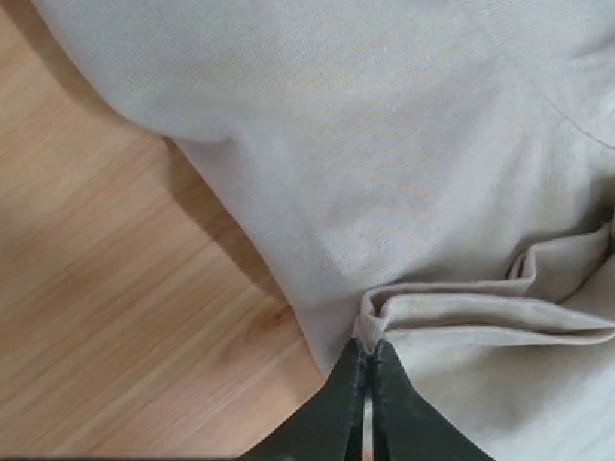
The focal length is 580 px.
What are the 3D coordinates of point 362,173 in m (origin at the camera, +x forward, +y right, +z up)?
(0.139, 0.013, 0.013)

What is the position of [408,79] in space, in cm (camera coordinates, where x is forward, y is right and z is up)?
(14.0, 2.4, 3.6)

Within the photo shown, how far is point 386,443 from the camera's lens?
0.273 ft

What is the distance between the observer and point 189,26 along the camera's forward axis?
0.388 feet

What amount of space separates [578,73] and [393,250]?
0.233ft

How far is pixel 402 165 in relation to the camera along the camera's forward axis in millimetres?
142

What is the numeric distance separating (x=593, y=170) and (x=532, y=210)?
0.02 m

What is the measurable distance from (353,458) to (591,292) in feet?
0.42

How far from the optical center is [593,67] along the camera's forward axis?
15.4 centimetres

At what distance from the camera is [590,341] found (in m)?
0.17

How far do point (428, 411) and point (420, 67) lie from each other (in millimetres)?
82

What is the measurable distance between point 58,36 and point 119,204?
36 millimetres

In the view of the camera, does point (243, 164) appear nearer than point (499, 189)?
Yes

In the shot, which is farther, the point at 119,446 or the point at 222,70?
the point at 119,446

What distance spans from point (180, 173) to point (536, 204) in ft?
0.32

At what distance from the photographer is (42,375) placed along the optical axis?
0.447ft

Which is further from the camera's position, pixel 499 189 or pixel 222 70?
pixel 499 189

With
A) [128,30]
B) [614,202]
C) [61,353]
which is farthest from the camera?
[614,202]

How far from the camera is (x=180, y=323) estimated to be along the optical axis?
0.15m

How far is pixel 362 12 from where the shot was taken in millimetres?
130

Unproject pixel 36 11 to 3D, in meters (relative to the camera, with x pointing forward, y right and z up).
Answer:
(0.123, -0.052, 0.042)

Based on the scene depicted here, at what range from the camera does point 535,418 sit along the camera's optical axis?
166mm

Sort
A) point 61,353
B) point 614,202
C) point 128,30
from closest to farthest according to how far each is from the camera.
point 128,30, point 61,353, point 614,202
